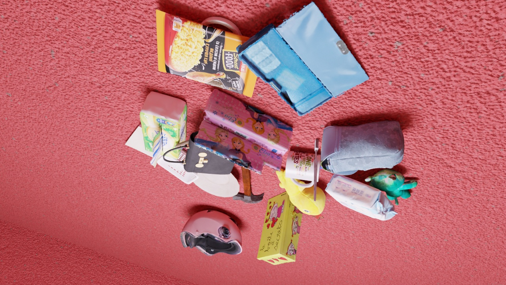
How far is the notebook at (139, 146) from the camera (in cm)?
117.1
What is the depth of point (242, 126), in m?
0.858
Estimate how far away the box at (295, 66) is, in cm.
72.4
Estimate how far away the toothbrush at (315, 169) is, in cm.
90.2
